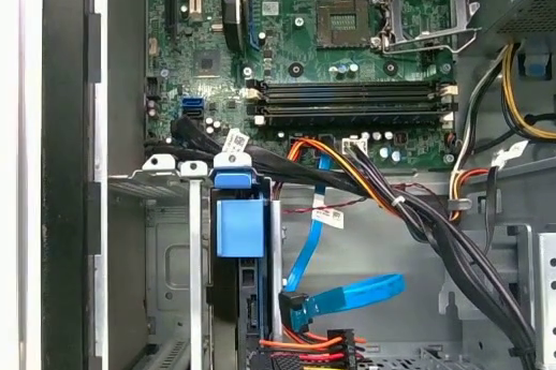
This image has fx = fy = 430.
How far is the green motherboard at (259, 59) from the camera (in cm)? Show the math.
True span: about 24.3 cm
Edges: (148, 59), (452, 59)
Span in pixels = 452 - 148 = 304 px
Distance from the camera = focal length * true span / span in pixels = 430 * 24.3 / 304 = 34.4 cm
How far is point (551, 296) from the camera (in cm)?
18.5
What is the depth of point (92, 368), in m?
0.19
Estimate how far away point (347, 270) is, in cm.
35.1
